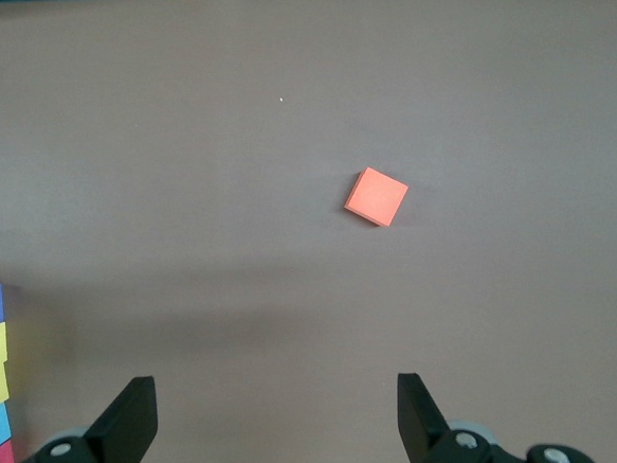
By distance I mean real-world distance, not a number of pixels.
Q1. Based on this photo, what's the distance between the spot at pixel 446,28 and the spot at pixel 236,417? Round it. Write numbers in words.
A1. sixty-six centimetres

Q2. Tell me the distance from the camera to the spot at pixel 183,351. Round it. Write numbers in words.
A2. sixty-two centimetres

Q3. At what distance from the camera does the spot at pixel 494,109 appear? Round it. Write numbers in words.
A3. sixty centimetres

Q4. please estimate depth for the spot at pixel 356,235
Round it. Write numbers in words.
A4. sixty-one centimetres

